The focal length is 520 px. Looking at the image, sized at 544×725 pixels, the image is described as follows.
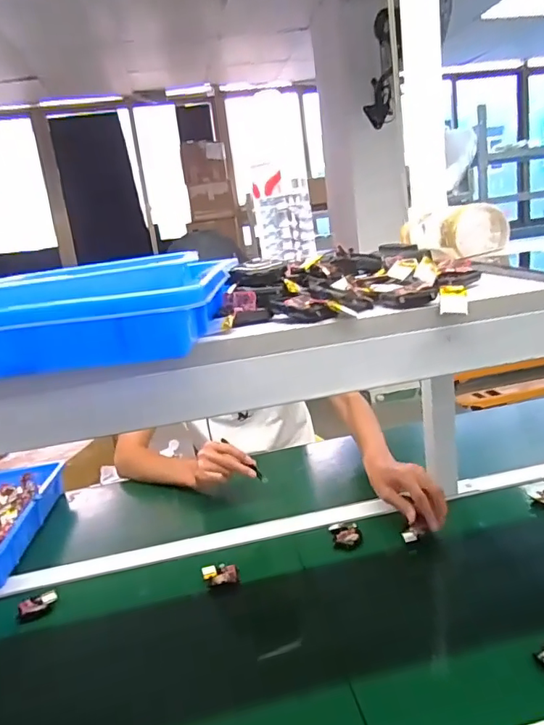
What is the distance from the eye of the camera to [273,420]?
1.217 m

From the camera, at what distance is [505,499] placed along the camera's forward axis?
850 mm

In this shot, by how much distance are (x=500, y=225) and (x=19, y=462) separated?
2.305 m

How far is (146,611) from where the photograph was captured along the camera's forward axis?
0.757 meters

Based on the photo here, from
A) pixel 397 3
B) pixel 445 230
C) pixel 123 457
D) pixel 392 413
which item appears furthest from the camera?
pixel 392 413

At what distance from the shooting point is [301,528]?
828 mm

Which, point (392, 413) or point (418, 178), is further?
point (392, 413)

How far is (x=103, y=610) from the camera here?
0.737 m

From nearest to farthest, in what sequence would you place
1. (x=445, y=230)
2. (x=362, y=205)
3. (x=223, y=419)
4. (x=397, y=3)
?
1. (x=445, y=230)
2. (x=397, y=3)
3. (x=223, y=419)
4. (x=362, y=205)

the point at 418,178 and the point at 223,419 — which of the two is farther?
the point at 223,419

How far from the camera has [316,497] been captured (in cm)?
129.6

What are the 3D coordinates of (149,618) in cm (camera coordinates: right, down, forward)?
(-17.8, 37.2, 75.4)

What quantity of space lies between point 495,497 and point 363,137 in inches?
85.53

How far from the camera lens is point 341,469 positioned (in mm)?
1282

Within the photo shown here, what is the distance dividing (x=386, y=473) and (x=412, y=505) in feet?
0.206

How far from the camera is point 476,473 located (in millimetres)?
1255

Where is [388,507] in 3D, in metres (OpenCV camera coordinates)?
(0.181, 0.225, 0.807)

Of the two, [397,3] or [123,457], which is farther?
[123,457]

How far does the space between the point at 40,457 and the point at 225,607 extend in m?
1.875

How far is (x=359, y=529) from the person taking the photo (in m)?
0.806

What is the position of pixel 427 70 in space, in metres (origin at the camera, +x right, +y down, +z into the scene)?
(0.220, -0.413, 0.735)

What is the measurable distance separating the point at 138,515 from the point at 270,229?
0.646m

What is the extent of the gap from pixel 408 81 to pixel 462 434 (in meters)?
0.859
